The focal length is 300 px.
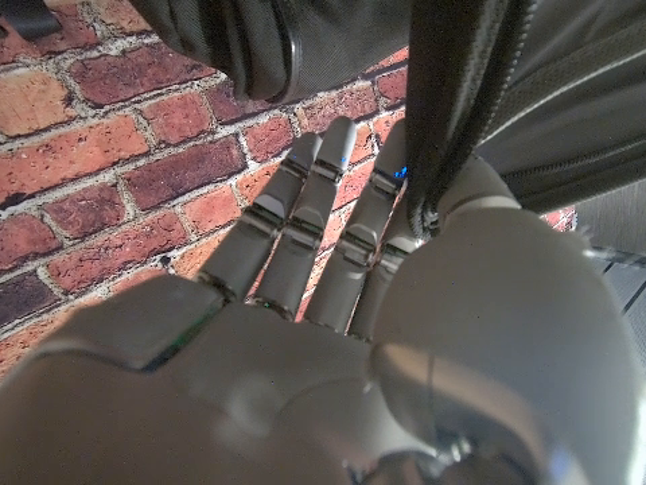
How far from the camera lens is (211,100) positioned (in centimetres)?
50.7

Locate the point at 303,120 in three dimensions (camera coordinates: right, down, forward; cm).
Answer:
(-3.3, -20.9, 56.9)

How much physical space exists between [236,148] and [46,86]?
24.2 centimetres

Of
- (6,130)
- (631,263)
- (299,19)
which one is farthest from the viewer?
(631,263)

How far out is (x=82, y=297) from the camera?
1.642 feet

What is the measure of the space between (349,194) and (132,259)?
0.40 metres

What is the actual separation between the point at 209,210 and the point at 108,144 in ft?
0.52

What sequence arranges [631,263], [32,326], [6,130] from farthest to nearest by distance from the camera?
[631,263] → [32,326] → [6,130]

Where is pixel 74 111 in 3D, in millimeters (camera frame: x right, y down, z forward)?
(-340, -166, 445)

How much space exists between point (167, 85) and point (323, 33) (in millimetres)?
368

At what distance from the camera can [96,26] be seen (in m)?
0.43

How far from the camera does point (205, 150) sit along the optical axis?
51.8 cm

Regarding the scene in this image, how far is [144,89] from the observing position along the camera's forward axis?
470 mm

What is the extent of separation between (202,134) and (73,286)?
29.6 cm

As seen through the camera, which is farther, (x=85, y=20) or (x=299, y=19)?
(x=85, y=20)

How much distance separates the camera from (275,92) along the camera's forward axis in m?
0.23

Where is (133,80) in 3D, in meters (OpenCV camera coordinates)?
(-0.271, -0.216, 0.462)

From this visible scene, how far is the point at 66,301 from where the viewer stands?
0.49 m

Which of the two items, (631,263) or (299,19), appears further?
(631,263)

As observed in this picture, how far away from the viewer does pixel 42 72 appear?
16.63 inches

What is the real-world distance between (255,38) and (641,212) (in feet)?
7.86

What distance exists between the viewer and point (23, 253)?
457mm
